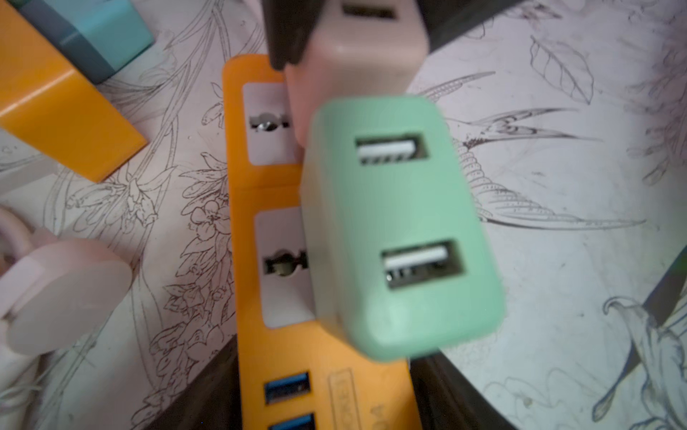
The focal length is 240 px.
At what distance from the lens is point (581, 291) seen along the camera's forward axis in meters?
0.116

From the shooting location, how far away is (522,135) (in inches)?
5.69

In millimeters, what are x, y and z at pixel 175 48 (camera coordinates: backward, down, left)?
(-153, -96, 99)

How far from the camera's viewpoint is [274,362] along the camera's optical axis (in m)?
0.063

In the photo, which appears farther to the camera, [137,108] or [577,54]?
[577,54]

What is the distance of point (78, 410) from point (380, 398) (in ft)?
0.379

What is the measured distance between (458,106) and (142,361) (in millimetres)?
201

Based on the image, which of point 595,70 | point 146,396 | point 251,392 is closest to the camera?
point 251,392

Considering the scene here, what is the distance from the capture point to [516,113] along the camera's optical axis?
0.490 feet

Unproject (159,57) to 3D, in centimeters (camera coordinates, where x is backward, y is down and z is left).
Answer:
(-15.0, -8.9, 10.8)

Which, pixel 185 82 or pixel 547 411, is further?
pixel 185 82

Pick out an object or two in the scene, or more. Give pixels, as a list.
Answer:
- green plug (402,224)
- orange power strip (263,186)

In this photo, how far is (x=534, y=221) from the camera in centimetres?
12.7

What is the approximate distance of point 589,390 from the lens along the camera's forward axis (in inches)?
4.03

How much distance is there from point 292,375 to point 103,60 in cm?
18.5

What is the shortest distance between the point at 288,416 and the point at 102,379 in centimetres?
8.7

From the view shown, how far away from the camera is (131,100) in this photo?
0.455 feet

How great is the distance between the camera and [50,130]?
9.6 cm
